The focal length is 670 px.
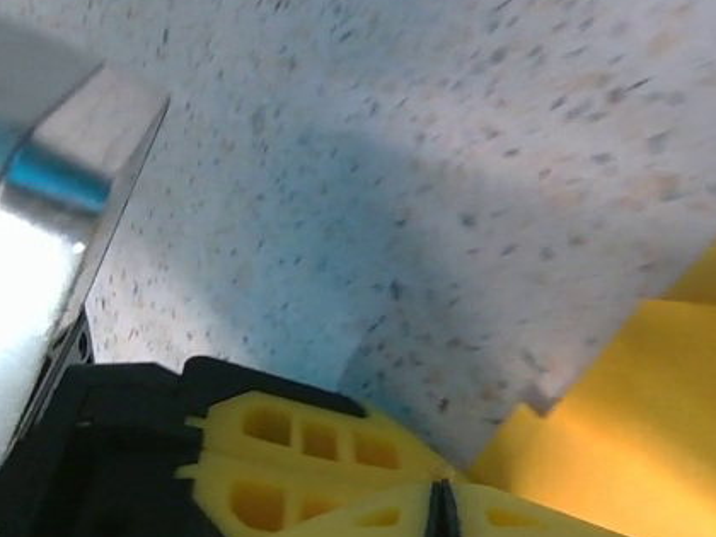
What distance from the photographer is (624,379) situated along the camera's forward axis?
0.391 ft

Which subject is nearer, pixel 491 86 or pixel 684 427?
pixel 684 427

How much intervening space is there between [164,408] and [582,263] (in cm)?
8.2

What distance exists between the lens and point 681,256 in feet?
0.365

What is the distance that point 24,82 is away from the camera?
81 mm

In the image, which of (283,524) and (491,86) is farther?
(491,86)

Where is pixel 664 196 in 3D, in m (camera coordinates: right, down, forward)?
(0.054, -0.013, 0.113)

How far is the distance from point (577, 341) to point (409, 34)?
0.267ft

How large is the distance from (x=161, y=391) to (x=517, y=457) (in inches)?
2.82

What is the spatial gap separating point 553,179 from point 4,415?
0.326 ft

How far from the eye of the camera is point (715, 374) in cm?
10.7

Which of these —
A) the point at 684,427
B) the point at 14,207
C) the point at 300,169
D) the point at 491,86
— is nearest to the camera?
the point at 14,207

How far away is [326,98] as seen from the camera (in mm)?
178

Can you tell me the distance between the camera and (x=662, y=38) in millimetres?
113

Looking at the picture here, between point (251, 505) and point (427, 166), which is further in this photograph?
point (427, 166)

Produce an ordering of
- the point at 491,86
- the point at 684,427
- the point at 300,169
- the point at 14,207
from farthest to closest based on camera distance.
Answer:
the point at 300,169 → the point at 491,86 → the point at 684,427 → the point at 14,207

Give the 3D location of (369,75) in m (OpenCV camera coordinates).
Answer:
(0.003, -0.048, 0.166)

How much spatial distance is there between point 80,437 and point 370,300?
0.237 ft

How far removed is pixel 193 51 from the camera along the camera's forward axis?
0.736 feet

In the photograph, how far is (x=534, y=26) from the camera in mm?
132

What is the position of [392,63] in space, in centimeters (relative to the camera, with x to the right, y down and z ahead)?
(0.9, -4.9, 16.0)

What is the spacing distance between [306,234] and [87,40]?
15.9 cm

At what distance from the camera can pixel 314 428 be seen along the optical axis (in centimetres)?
13.7
